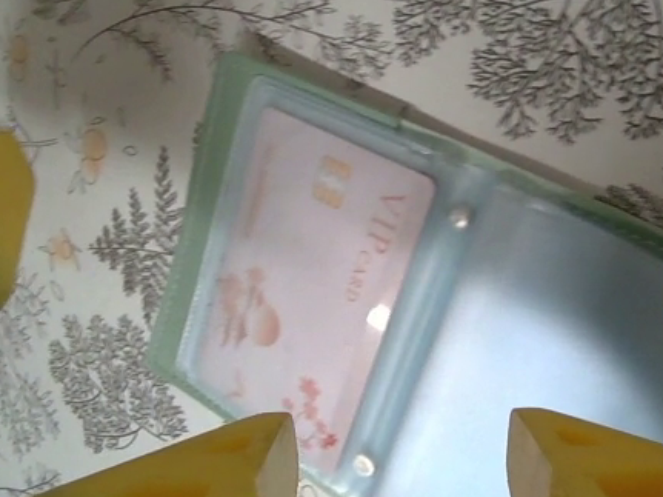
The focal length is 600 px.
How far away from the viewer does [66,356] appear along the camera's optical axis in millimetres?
243

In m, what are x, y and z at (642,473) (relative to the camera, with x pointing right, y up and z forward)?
(0.037, -0.027, 0.069)

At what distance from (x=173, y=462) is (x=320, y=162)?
0.293 ft

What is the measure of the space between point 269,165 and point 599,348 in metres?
0.093

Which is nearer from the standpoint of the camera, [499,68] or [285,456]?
[285,456]

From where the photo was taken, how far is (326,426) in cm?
16.3

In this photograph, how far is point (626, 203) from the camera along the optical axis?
0.390 ft

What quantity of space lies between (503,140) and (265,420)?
0.082 meters

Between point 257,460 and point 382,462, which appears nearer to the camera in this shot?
point 257,460

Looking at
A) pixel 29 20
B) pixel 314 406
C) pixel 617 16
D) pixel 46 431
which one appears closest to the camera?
pixel 617 16

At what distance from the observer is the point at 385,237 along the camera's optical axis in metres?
0.144

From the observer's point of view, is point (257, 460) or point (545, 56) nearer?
point (257, 460)

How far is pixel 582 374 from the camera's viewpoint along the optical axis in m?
0.127

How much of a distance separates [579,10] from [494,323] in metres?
0.071

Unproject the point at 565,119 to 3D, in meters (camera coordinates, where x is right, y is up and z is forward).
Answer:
(0.051, 0.028, 0.124)

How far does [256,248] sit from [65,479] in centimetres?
15.0

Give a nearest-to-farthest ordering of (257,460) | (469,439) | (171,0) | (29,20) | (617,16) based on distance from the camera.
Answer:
(257,460), (617,16), (469,439), (171,0), (29,20)

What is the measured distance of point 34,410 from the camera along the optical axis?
26.2 cm

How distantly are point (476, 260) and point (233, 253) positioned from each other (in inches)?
2.82

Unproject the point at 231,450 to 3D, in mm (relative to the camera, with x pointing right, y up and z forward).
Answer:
(-13, -26, 81)

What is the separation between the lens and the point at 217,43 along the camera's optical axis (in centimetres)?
17.9

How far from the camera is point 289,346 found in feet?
0.545

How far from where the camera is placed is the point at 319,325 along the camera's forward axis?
160 mm
